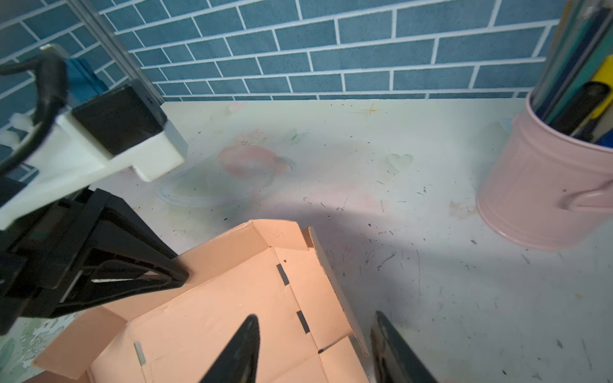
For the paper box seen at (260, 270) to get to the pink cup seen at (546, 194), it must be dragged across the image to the right.
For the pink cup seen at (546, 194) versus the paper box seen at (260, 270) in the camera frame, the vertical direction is up.
